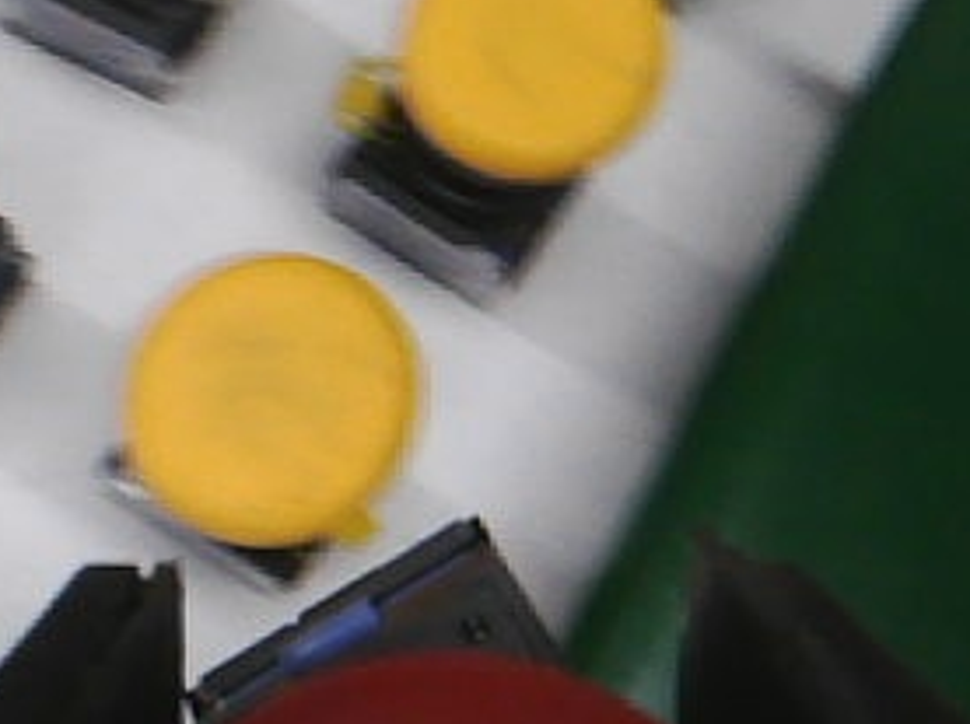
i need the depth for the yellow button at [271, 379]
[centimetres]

~21.6 centimetres.

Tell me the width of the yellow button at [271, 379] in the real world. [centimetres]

~3.6 centimetres.

